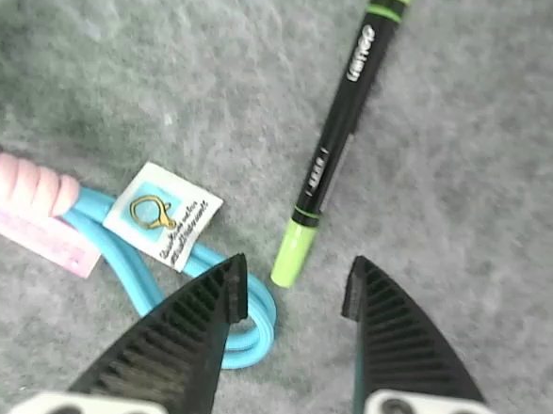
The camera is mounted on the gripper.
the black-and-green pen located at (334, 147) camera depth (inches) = 6
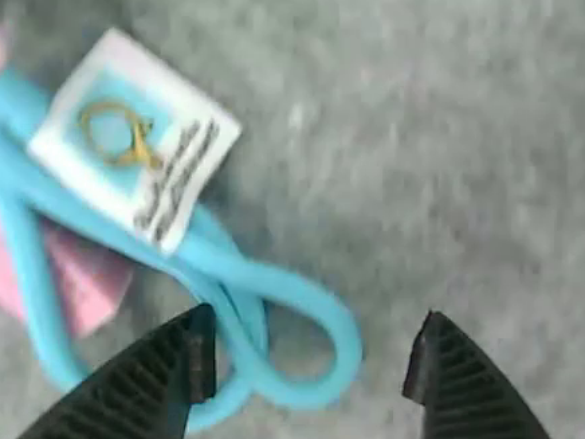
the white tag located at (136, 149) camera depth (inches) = 4
